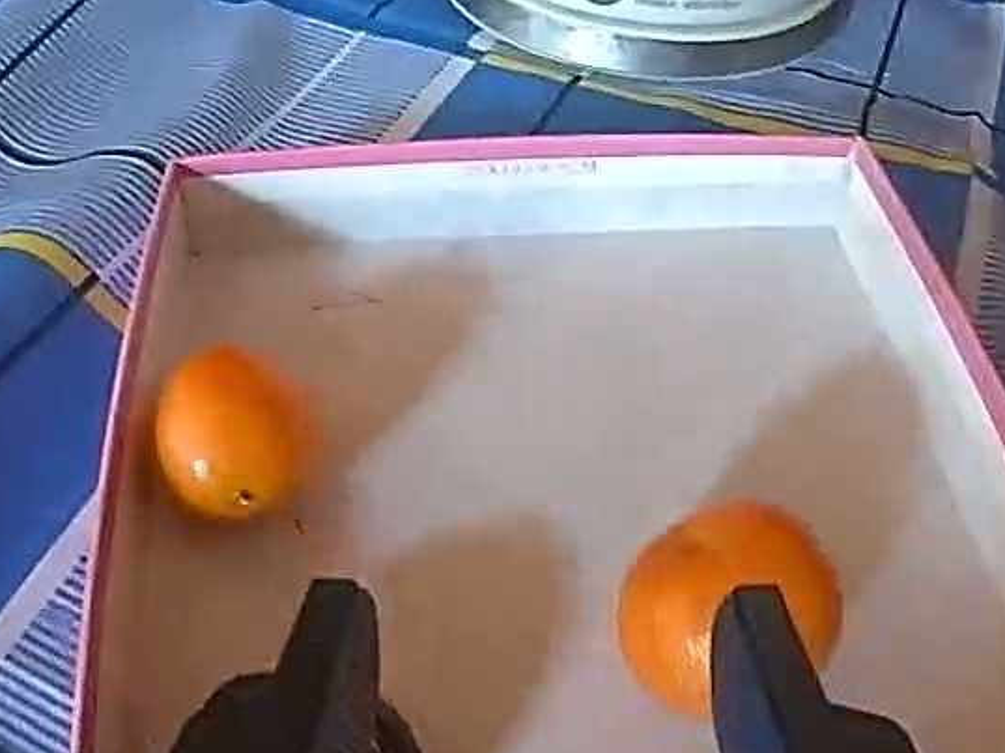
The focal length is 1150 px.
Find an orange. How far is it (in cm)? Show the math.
Location: (230, 423)
Edge pixels: (165, 381), (291, 492)
Span in pixels = √((291 − 165)² + (492 − 381)²) = 168 px
Real span ≈ 3.4 cm
Distance from the camera = focal length × real span / span in pixels = 1150 × 3.4 / 168 = 23.3 cm
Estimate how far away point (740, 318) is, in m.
0.288
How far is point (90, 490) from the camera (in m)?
0.241
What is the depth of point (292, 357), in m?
0.270
